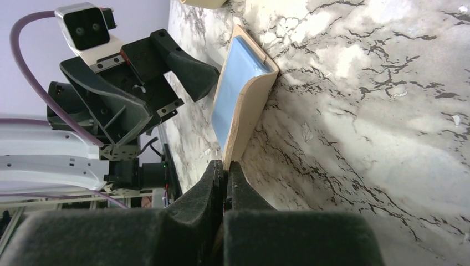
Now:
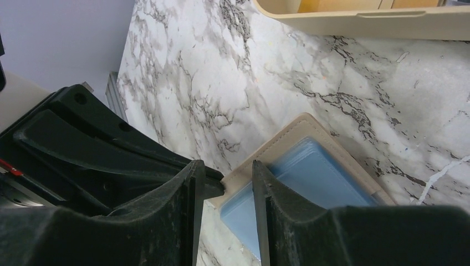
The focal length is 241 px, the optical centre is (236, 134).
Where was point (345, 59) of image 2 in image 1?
[232, 13]
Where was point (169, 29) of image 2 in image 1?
hidden
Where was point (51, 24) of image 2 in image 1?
hidden
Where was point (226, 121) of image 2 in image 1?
hidden
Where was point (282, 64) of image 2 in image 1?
[215, 36]
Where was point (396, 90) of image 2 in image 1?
[246, 15]
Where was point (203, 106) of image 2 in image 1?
hidden
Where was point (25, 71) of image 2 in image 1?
hidden
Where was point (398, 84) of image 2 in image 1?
[247, 11]
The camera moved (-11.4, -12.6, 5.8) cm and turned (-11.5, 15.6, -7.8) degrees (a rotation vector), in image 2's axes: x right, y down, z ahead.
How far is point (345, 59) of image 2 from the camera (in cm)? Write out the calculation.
Match in image 1: (232, 13)
Lens distortion: small
With the camera's turn undone = (232, 13) rotated by (11.5, -15.6, 7.8) degrees = (183, -66)
Disparity in x = 183 - 345 = -162 px
Pixels from centre = 183 - 236 = -53 px
Depth = (focal length * move right - pixels from centre * move ahead) / disparity = (241 * (-11.4) - (-53) * 5.8) / (-162) = (-2747.4 - (-307.4)) / (-162) = -2440 / (-162) = 15.1 cm
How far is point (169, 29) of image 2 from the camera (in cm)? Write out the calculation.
Match in image 1: hidden, so can't triangulate
Depth by eye: about 34.6 cm
